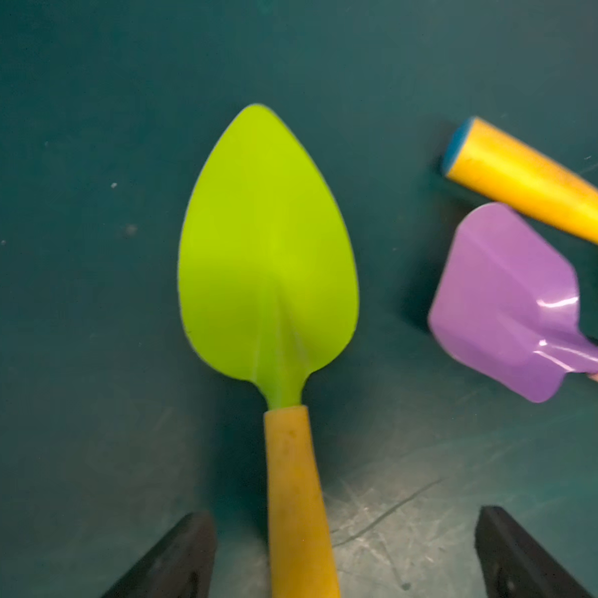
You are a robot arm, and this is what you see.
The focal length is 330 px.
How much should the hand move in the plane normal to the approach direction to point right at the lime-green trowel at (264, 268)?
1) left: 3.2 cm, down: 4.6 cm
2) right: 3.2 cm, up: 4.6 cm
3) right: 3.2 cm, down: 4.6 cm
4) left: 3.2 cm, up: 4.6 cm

4) left: 3.2 cm, up: 4.6 cm

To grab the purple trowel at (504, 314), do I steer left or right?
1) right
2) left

1) right

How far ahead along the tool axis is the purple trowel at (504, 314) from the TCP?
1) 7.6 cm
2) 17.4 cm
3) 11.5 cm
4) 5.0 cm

1) 7.6 cm

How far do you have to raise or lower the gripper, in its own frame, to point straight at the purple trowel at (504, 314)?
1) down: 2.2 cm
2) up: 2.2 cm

2) up: 2.2 cm

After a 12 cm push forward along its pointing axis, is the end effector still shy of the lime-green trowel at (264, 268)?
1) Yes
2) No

2) No

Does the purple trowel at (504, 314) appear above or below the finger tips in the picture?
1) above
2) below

1) above

